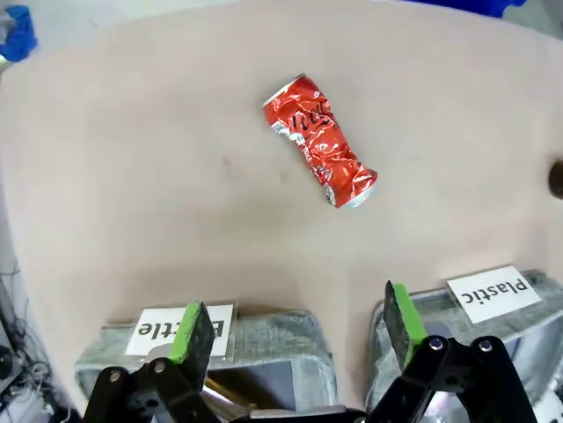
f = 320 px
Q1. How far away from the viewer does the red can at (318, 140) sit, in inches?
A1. 10.7in

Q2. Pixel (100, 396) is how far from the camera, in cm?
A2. 8.0cm

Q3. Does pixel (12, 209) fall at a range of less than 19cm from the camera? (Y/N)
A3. N

